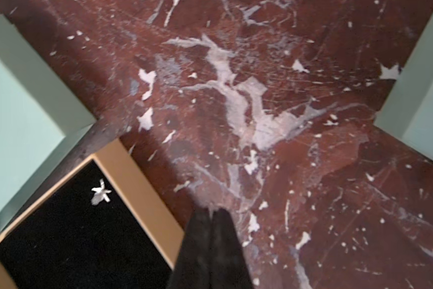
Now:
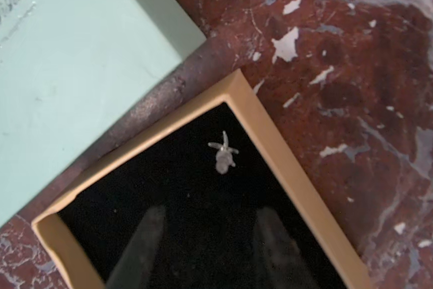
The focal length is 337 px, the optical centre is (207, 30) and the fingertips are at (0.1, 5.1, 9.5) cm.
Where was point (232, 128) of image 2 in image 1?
[103, 176]
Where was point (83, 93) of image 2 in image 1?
[8, 163]
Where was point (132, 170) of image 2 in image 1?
[43, 213]
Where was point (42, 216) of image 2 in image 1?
out of view
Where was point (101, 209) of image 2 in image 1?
[24, 246]
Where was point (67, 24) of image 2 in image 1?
out of view
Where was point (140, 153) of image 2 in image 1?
[46, 201]
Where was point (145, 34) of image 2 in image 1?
[44, 124]
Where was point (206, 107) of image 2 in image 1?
[81, 164]
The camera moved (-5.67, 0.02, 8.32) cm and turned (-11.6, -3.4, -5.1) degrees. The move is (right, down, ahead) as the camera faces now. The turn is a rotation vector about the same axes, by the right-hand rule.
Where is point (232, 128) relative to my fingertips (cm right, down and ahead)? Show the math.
Same point in image 1: (103, 176)
Lens distortion: small
Corrected for the turn = (103, 176) rotated by (11.6, 3.4, 5.1) degrees = (121, 91)
Disparity in x = 121 - 232 = -111 px
Pixels from centre = 121 - 207 = -86 px
Depth = (focal length * move right - pixels from centre * move ahead) / disparity = (337 * (-5.67) - (-86) * 8.32) / (-111) = (-1910.79 - (-715.52)) / (-111) = -1195.27 / (-111) = 10.8 cm
Right of the camera ≈ 0.8 cm
Down from the camera ≈ 2.9 cm
Offset = (right, down, depth) - fingertips = (0.8, 2.9, 10.8) - (0.1, 5.1, 9.5) = (0.7, -2.2, 1.3) cm
Would closing now pinch that exact spot? no
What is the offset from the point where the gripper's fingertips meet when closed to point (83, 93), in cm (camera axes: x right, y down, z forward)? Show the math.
Same point in image 1: (8, 163)
Lens distortion: small
Corrected for the turn = (8, 163) rotated by (11.6, 3.4, 5.1) degrees = (36, 71)
Disparity in x = 36 - 83 = -47 px
Pixels from centre = 36 - 207 = -171 px
Depth = (focal length * move right - pixels from centre * move ahead) / disparity = (337 * (-5.67) - (-171) * 8.32) / (-47) = (-1910.79 - (-1422.72)) / (-47) = -488.07 / (-47) = 10.4 cm
Right of the camera = (x - centre x) * depth / focal length = (83 - 207) * 10.4 / 337 = -3.8 cm
Down from the camera = (y - centre y) * depth / focal length = (93 - 30) * 10.4 / 337 = 1.9 cm
Offset = (right, down, depth) - fingertips = (-3.8, 1.9, 10.4) - (0.1, 5.1, 9.5) = (-3.9, -3.2, 0.9) cm
Would closing now pinch that exact spot? no
